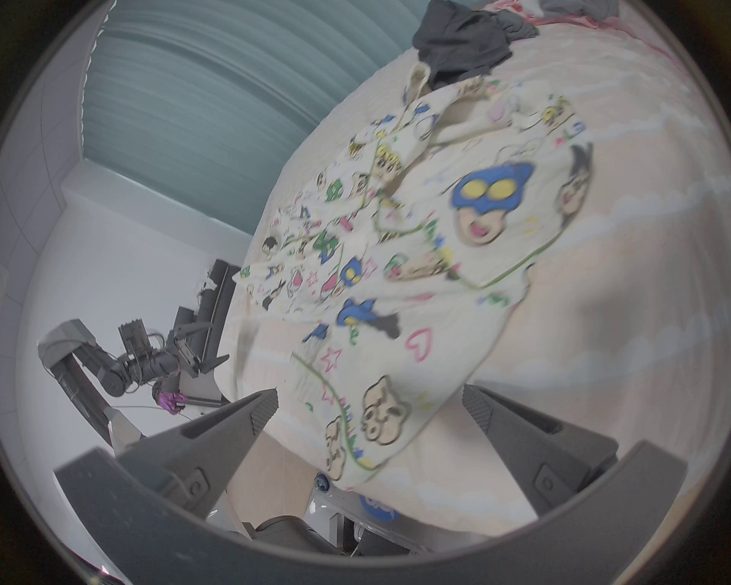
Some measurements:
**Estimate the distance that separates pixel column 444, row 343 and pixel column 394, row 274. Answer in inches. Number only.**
2.7

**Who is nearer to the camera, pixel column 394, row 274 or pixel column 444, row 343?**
pixel column 444, row 343

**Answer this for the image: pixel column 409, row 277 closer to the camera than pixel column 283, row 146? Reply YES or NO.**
YES.

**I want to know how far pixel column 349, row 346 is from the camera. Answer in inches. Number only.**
6.9

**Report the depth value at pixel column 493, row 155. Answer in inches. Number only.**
4.8

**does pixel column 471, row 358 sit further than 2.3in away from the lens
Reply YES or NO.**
YES.

